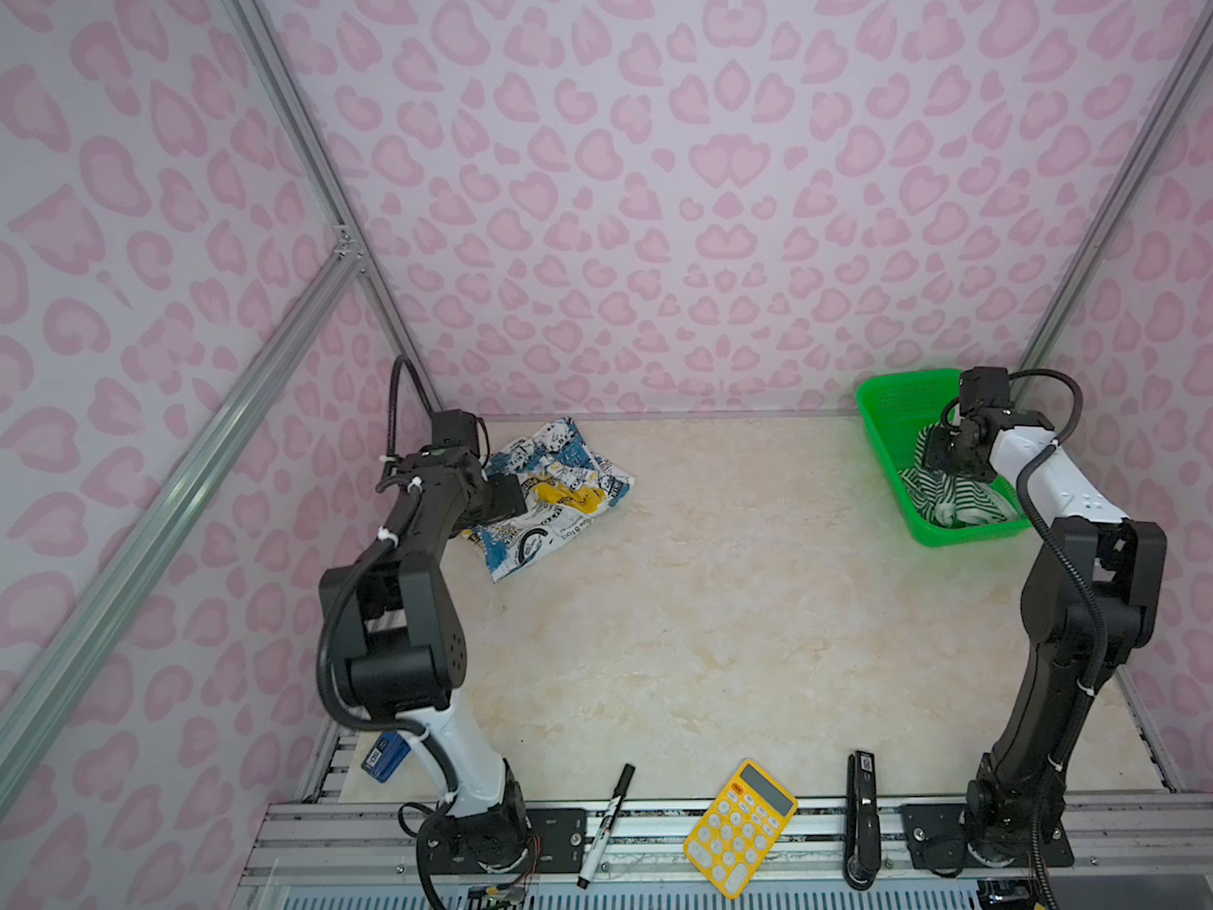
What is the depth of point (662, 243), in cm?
98.5
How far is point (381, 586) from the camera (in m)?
0.521
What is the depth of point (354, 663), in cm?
49.6
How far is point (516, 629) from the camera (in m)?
0.937
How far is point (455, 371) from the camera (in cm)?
118.4
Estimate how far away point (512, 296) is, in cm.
105.4
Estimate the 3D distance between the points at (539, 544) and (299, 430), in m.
0.391
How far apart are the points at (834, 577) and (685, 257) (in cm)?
59.9
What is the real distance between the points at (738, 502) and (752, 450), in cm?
13.7
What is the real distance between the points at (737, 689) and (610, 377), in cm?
64.5
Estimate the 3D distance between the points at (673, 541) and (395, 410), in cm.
49.5
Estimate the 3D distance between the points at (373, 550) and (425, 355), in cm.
71.5
